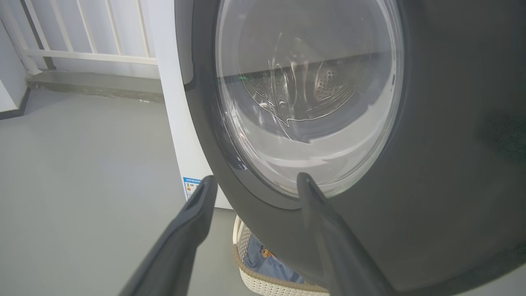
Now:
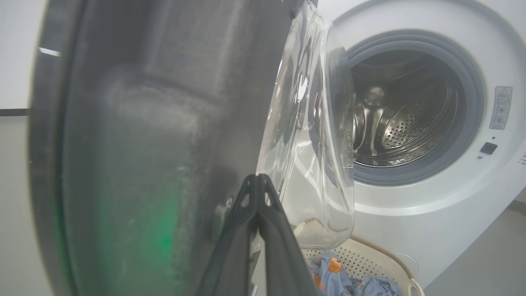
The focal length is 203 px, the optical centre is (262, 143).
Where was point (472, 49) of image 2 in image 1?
out of view
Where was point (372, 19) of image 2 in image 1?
out of view
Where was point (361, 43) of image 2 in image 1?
out of view
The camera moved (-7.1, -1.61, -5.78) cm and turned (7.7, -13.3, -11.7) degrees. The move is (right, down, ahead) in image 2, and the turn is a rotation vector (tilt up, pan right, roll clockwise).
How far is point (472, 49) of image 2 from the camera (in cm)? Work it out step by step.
Same point in image 1: out of view, so can't triangulate
Depth by eye: about 33.2 cm
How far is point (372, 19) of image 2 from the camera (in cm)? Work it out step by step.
Same point in image 1: out of view, so can't triangulate
Depth by eye: about 37.2 cm
